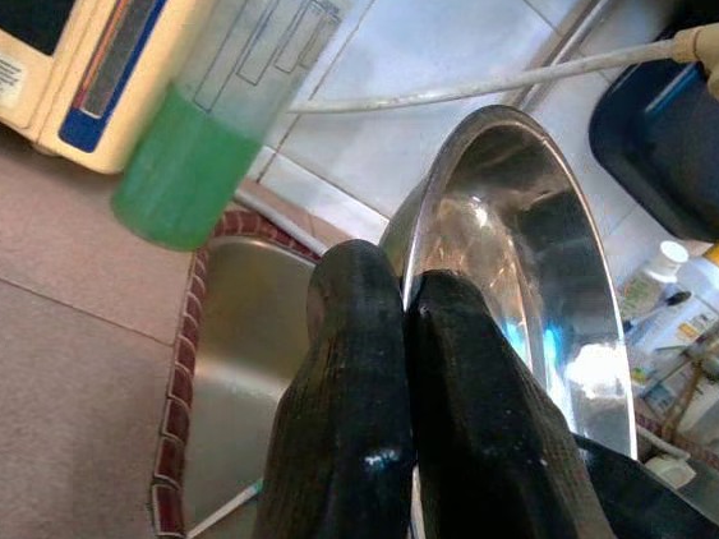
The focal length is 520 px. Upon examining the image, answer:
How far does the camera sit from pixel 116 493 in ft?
0.550

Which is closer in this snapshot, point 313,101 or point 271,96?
point 271,96

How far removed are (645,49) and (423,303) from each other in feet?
1.158

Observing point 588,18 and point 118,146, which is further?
point 588,18

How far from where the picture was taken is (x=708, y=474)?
0.726 m

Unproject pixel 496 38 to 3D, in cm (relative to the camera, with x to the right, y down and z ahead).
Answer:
(12.2, -20.8, 45.6)

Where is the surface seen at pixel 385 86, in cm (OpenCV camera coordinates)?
(2.2, -16.4, 45.6)

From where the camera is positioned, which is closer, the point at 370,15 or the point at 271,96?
the point at 271,96

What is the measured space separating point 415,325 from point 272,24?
8.37 inches

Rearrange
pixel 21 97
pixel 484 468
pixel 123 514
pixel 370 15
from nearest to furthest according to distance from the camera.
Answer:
pixel 484 468 → pixel 123 514 → pixel 21 97 → pixel 370 15

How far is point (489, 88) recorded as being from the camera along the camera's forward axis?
0.421 metres

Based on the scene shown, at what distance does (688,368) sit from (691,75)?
0.430 meters

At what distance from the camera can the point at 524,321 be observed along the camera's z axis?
223 mm

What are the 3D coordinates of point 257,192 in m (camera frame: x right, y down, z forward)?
(-0.092, -0.069, 0.460)

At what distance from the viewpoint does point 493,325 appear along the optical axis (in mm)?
77

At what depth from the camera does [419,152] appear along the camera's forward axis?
495 millimetres

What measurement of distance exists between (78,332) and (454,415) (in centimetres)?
19.5

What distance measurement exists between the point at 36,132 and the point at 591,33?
0.458m

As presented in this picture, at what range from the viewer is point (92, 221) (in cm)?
27.5

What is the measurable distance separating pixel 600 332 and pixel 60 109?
0.906 feet

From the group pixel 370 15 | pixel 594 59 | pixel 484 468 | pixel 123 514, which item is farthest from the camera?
pixel 370 15

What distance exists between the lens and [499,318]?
8.26 inches

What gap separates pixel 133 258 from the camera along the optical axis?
0.273 metres
